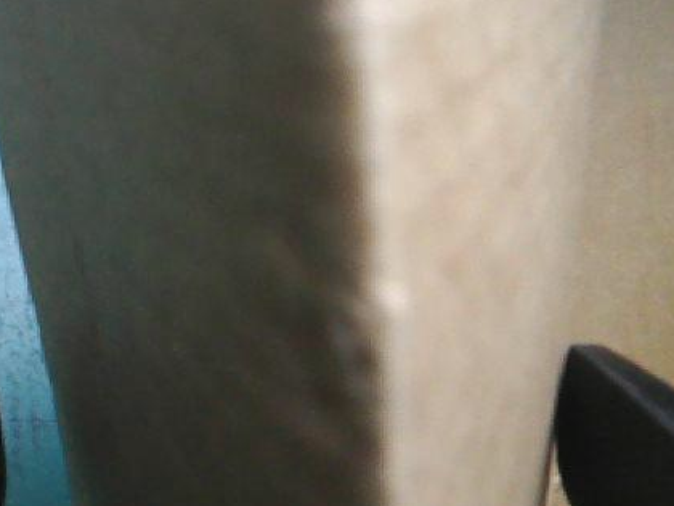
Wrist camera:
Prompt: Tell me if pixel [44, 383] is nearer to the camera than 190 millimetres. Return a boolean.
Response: false

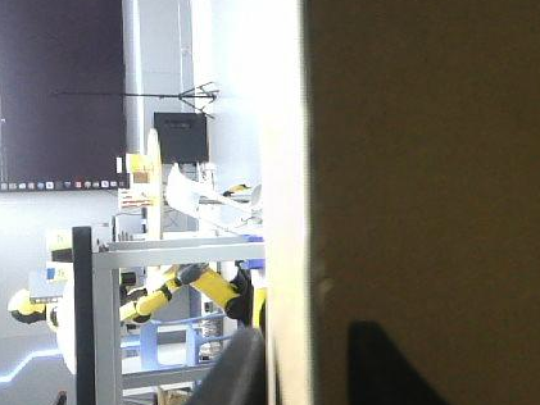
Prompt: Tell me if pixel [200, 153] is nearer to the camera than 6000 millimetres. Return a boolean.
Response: true

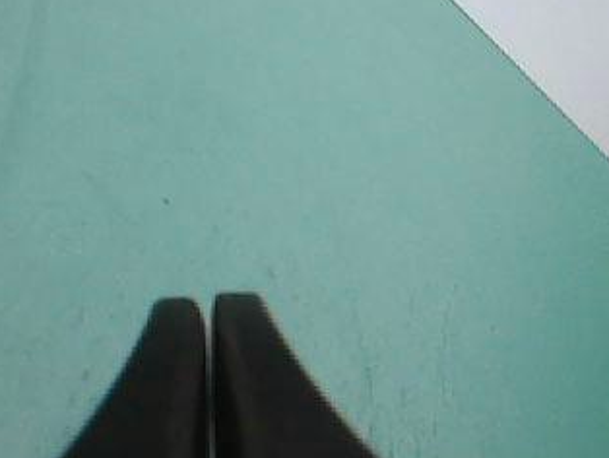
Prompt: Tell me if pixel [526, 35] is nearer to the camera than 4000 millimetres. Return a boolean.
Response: true

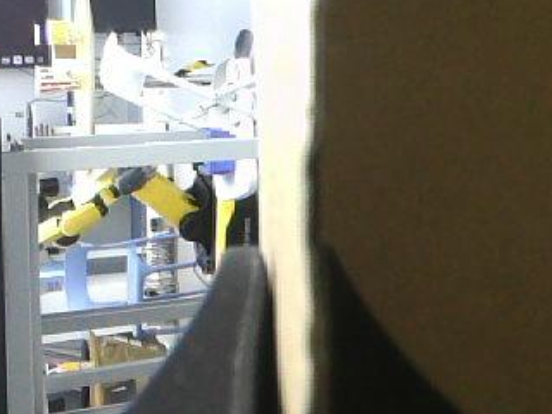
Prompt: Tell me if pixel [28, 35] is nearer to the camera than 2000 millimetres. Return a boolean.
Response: false

